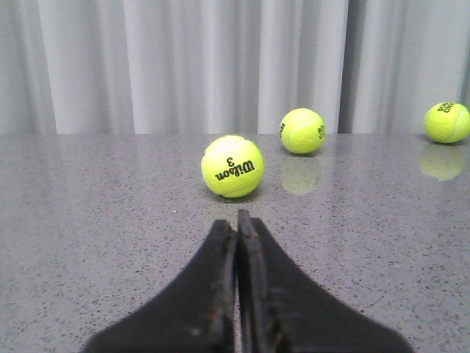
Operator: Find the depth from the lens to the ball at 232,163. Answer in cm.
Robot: Around 36.4 cm
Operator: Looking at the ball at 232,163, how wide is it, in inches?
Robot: Around 2.6 in
